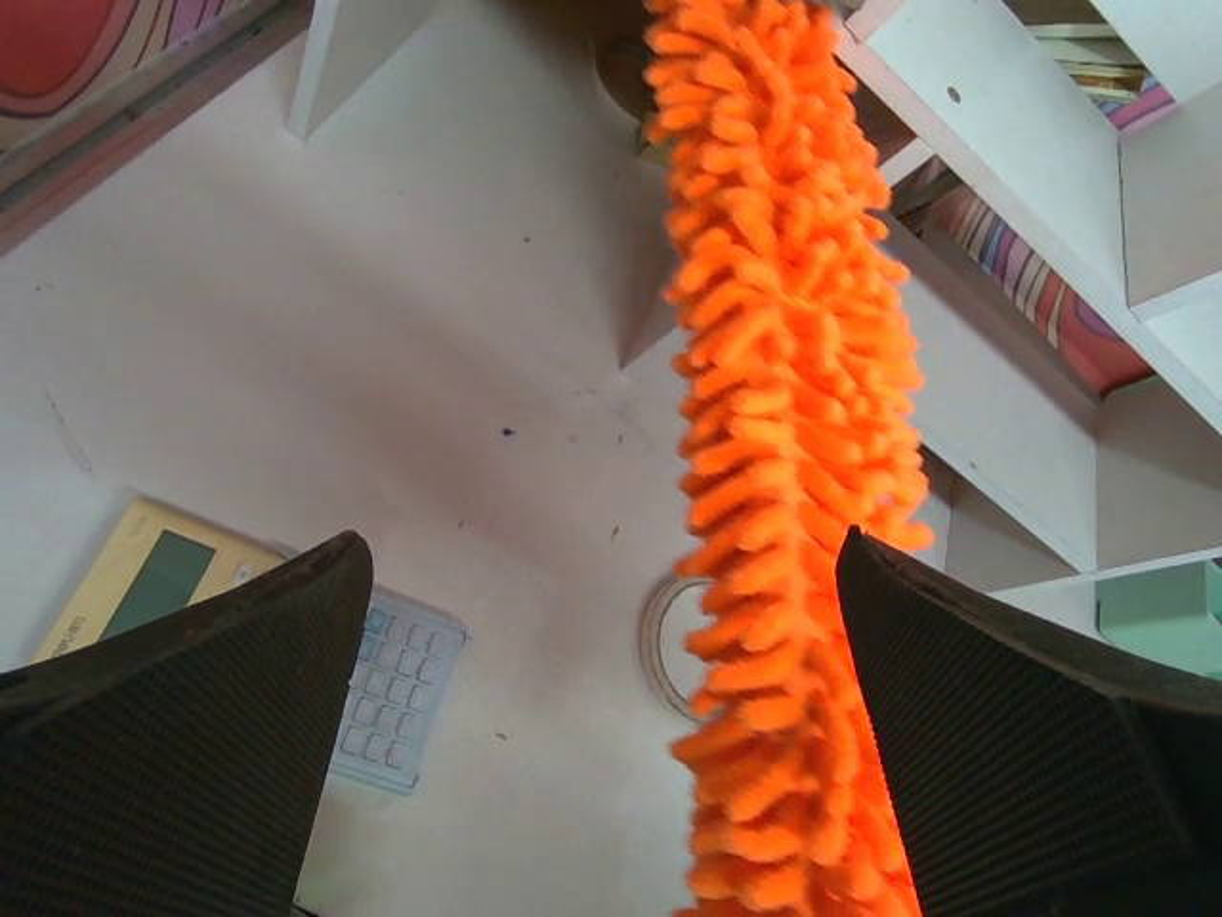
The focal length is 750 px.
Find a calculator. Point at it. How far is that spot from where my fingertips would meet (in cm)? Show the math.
Where the fingertips would meet: at (602, 548), depth ≈ 14.9 cm
Calculator: at (409, 640), depth ≈ 35.6 cm
Ahead = object depth - fingertip depth = 35.6 - 14.9 = 20.7 cm
Right of the fingertips ≈ -9.4 cm
Down from the fingertips ≈ 6.9 cm
Straight-line distance = √(ahead² + right² + down²) = √(20.7² + (-9.4)² + 6.9²) = 23.8 cm
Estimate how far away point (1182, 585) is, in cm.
64.6
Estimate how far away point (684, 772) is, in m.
0.426
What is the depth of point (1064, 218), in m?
0.333
